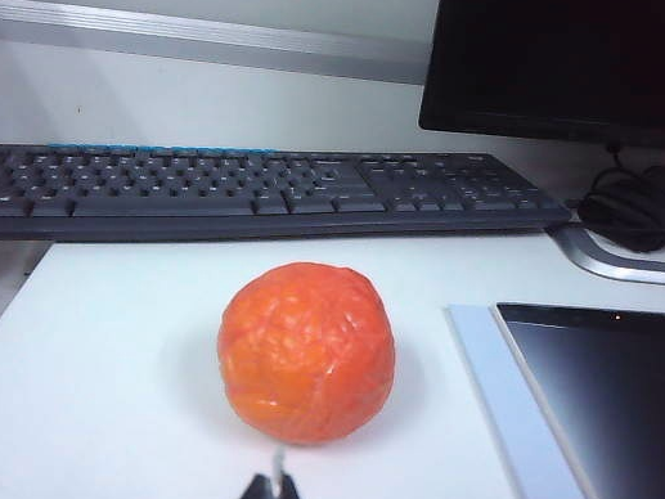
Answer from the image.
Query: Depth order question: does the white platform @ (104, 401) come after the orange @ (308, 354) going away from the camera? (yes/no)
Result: Yes.
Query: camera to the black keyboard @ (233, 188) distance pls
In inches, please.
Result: 17 in.
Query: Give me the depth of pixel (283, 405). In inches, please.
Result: 9 in.
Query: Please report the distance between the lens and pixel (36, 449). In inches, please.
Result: 9 in.
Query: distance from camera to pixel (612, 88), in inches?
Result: 16 in.
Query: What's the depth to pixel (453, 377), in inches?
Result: 12 in.
